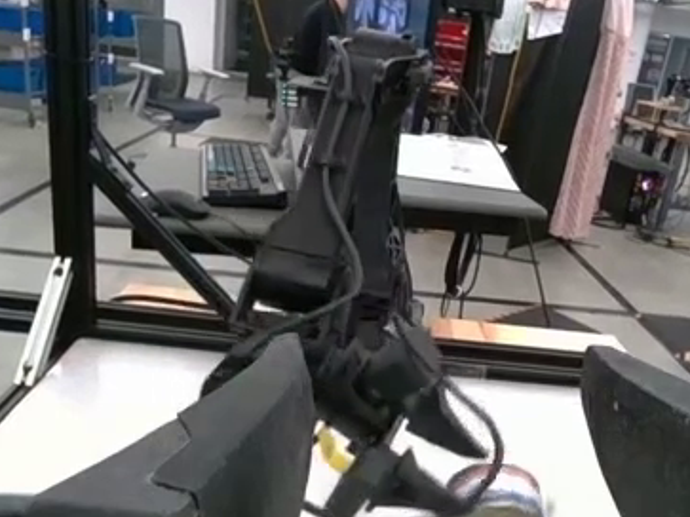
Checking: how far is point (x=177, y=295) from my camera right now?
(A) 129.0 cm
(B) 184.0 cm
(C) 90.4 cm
(C) 90.4 cm
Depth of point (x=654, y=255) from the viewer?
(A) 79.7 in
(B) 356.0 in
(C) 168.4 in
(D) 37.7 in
(C) 168.4 in
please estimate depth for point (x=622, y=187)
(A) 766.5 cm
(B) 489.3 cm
(B) 489.3 cm
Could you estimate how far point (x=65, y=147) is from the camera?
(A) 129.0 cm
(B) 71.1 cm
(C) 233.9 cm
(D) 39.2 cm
(B) 71.1 cm
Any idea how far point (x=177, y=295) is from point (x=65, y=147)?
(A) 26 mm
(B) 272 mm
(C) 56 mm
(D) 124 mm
(B) 272 mm
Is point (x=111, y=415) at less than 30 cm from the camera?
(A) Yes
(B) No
(B) No
